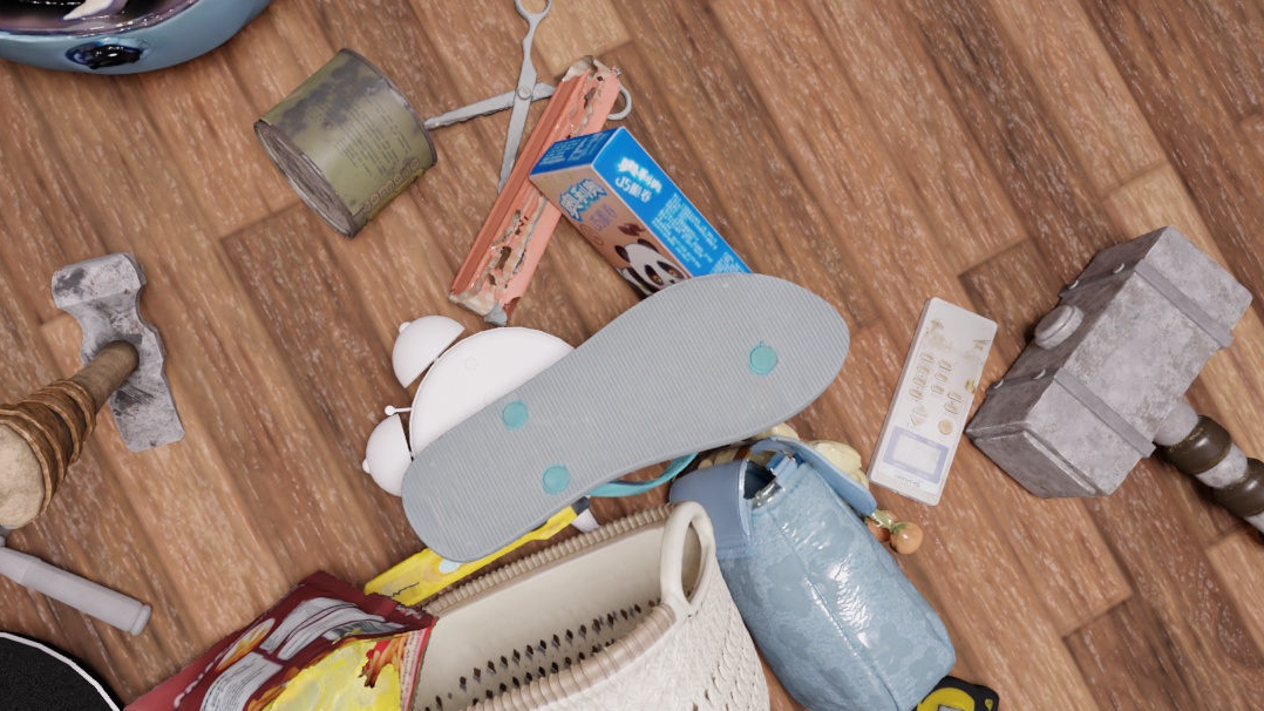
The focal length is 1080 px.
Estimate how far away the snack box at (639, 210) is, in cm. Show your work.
Edge pixels: (530, 172), (749, 272)
True span across the line of sight ≈ 14.7 cm
Span in the image = √((749 − 530)² + (272 − 172)²) = 241 px
Depth = focal length × true span ÷ span in the image = 1080 × 14.7 ÷ 241 = 65.9 cm
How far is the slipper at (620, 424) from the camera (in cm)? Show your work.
Edge pixels: (403, 506), (837, 311)
True span across the line of sight ≈ 27.4 cm
Span in the image = √((837 − 403)² + (506 − 311)²) = 476 px
Depth = focal length × true span ÷ span in the image = 1080 × 27.4 ÷ 476 = 62.2 cm
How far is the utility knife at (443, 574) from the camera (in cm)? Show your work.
Edge pixels: (388, 597), (586, 499)
True span across the line of sight ≈ 13.1 cm
Span in the image = √((586 − 388)² + (597 − 499)²) = 221 px
Depth = focal length × true span ÷ span in the image = 1080 × 13.1 ÷ 221 = 64.0 cm
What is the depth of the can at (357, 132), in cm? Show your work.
Edge pixels: (300, 85), (395, 198)
True span across the line of sight ≈ 9.2 cm
Span in the image = √((395 − 300)² + (198 − 85)²) = 148 px
Depth = focal length × true span ÷ span in the image = 1080 × 9.2 ÷ 148 = 67.1 cm
